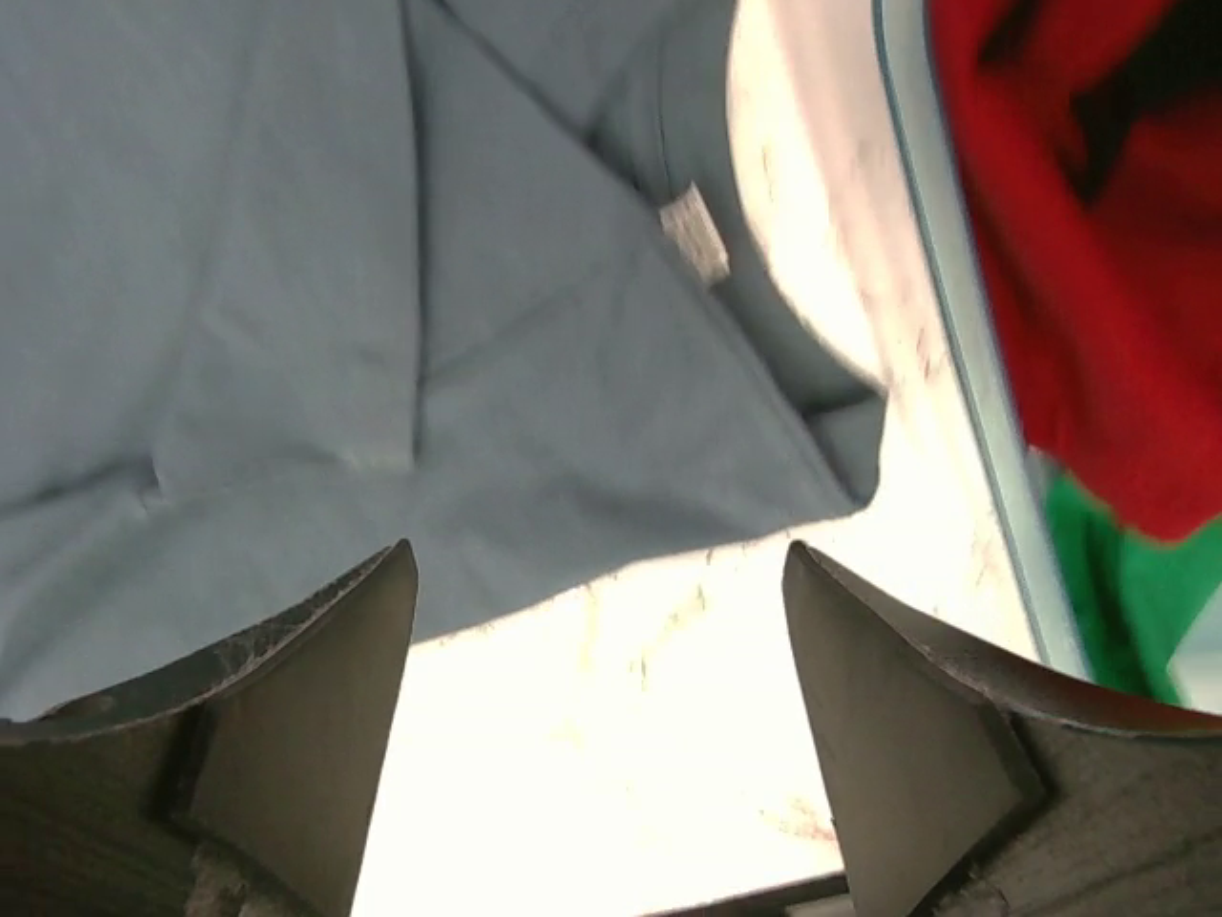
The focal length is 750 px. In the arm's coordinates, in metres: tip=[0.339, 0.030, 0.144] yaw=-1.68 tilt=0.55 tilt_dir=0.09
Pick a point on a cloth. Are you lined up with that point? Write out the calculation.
Cloth: pixel (340, 304)
Where the gripper would land: (644, 401)
Offset right in the picture: about -0.111 m
Offset up in the picture: about 0.035 m
Picture right, in the arm's axes = (cos(yaw), sin(yaw)) = (cos(-1.68), sin(-1.68)) = (-0.109, -0.994)
Picture up, in the arm's axes = (-sin(yaw), cos(yaw)) = (0.994, -0.109)
Move = offset right * picture right + offset up * picture up = -0.111 * (-0.109, -0.994) + 0.035 * (0.994, -0.109) = (0.047, 0.107) m
New position = tip + move = (0.339, 0.030) + (0.047, 0.107) = (0.386, 0.137) m
Length of the move = sqrt(0.047^2 + 0.107^2) = 0.117 m
Lined up (within 0.02 m)? 0.117 >= 0.02, so no
